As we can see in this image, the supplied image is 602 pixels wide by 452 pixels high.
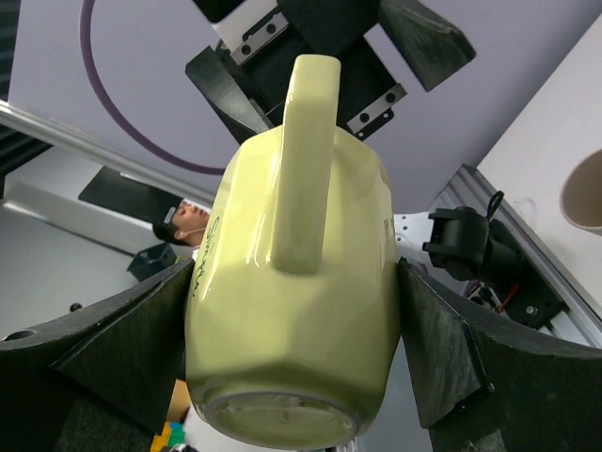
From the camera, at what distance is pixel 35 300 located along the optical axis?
2448 mm

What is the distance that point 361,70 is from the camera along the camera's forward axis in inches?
9.02

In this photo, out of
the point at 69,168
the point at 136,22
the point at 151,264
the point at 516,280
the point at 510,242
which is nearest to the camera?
the point at 516,280

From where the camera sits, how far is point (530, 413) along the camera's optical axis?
60 millimetres

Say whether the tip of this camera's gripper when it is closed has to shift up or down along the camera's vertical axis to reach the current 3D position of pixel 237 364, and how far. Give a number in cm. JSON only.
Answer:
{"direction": "down", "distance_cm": 1.8}

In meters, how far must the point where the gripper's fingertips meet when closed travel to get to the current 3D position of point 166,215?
0.784

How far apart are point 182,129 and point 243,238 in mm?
659

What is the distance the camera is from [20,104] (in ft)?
2.257

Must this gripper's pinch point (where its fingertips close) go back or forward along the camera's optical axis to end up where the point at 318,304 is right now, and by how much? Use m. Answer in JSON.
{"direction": "back", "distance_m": 0.045}

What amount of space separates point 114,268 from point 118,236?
0.290m

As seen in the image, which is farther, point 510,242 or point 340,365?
point 510,242

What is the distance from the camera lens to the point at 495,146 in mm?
708

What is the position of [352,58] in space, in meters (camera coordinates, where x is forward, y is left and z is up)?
(0.227, -0.027, 0.102)

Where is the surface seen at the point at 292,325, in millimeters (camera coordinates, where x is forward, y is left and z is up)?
(99, 4, -27)

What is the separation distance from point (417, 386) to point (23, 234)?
3.429m

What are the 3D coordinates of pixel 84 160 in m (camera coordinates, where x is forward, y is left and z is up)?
(3.121, 1.913, 0.541)

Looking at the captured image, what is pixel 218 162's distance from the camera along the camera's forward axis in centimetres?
74.6

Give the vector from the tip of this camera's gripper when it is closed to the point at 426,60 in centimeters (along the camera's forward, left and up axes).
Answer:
(3.0, -6.3, 9.8)

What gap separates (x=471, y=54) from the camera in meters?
0.143

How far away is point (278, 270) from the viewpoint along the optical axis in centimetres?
10.7

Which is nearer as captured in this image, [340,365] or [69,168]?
[340,365]

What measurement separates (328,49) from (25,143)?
11.580 feet

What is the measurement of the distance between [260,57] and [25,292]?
9.742 feet

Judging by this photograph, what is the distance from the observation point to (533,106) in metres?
0.650

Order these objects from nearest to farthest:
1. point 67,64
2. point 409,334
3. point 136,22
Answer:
1. point 409,334
2. point 136,22
3. point 67,64

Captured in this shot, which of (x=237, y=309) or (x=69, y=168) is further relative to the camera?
(x=69, y=168)

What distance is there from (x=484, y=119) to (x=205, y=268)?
74.3cm
